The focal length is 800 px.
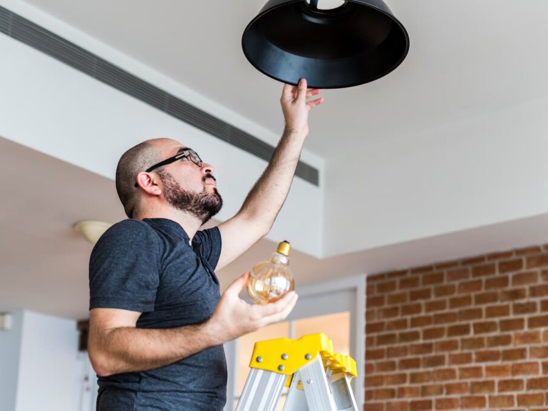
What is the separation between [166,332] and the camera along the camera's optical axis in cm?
133

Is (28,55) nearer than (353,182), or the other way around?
(28,55)

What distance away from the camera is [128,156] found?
181 cm

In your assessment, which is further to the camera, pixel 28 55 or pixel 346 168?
pixel 346 168

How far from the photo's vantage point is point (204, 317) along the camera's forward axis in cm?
151

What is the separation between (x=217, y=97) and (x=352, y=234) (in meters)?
0.97

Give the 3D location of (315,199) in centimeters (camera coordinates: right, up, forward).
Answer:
(21, 3, 406)

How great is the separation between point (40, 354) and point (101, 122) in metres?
2.60

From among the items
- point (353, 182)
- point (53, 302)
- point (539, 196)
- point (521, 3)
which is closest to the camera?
point (521, 3)

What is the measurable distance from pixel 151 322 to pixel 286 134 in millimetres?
732

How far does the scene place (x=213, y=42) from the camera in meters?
3.08

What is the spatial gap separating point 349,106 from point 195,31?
2.71ft

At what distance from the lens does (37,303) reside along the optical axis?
4987 mm

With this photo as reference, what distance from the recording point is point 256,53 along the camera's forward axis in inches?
66.2

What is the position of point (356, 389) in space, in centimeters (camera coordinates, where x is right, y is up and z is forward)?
(43, -95, 415)

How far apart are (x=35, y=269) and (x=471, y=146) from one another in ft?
7.72

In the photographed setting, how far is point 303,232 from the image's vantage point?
3.94 m

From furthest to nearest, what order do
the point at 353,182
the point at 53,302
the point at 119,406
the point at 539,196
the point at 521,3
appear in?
the point at 53,302, the point at 353,182, the point at 539,196, the point at 521,3, the point at 119,406

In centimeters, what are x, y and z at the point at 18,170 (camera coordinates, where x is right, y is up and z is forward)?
(-95, 13, 297)

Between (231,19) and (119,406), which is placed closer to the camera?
(119,406)

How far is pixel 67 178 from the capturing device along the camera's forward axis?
3.04m

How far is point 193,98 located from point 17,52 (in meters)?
0.87

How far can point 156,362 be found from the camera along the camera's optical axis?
1327mm
